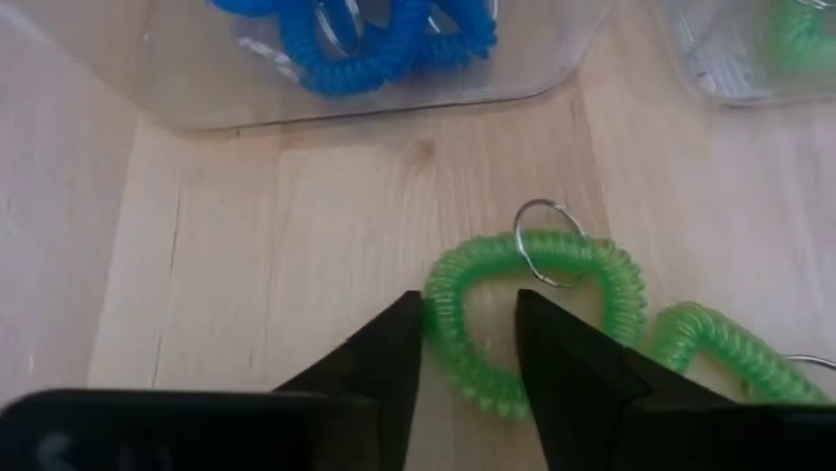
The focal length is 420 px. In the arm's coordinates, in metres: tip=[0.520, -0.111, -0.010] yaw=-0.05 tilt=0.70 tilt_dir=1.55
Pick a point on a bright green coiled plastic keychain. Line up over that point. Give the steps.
Bright green coiled plastic keychain: at (550, 249)
Spot straight below the gripper: (460, 313)
Offset right in the picture ≈ 0.019 m
Offset up in the picture ≈ 0.011 m
Picture right, in the arm's axes = (cos(yaw), sin(yaw)) = (cos(-0.05), sin(-0.05)) = (0.999, -0.050)
Picture up, in the arm's axes = (-sin(yaw), cos(yaw)) = (0.050, 0.999)
Move = offset right · picture right + offset up · picture up = 0.019 · (0.999, -0.050) + 0.011 · (0.050, 0.999) = (0.020, 0.010) m
Target = tip + move = (0.520, -0.111) + (0.020, 0.010) = (0.540, -0.101) m
Distance to move = √(0.020² + 0.010²) = 0.022 m
Lined up to begin with (within 0.02 m)? 0.022 ≥ 0.02, so no
